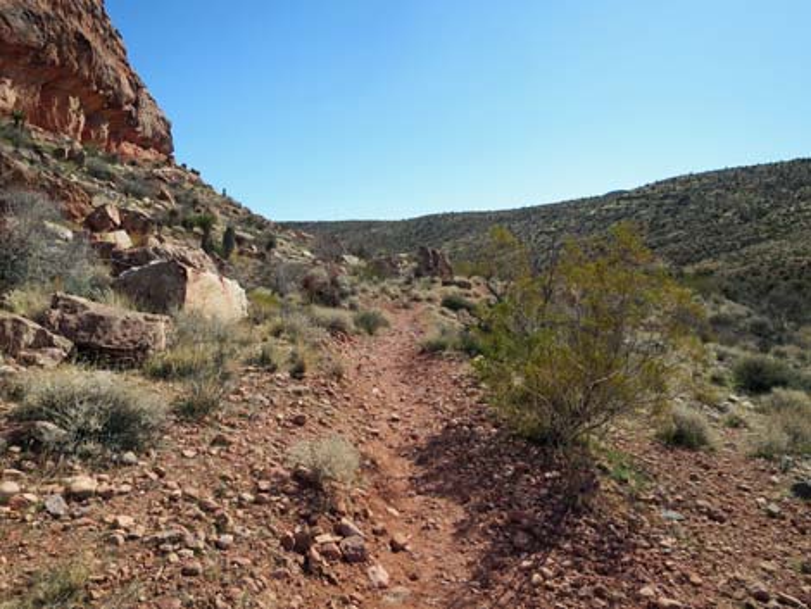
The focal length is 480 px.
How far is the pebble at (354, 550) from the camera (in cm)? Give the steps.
Edges: (340, 548), (367, 548)
Actual size ~ 19.9 cm
Size in the image = 367 - 340 = 27 px
Distance from the camera = focal length * actual size / size in the image = 480 * 19.9 / 27 = 353.8 cm
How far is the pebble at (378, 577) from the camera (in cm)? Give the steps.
Edges: (378, 563), (378, 588)
Actual size ~ 17.2 cm
Size in the image = 588 - 563 = 25 px
Distance from the camera = focal length * actual size / size in the image = 480 * 17.2 / 25 = 330.2 cm
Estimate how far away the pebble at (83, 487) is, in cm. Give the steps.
Edges: (64, 487), (97, 487)
Actual size ~ 21.2 cm
Size in the image = 97 - 64 = 33 px
Distance from the camera = focal length * actual size / size in the image = 480 * 21.2 / 33 = 308.4 cm
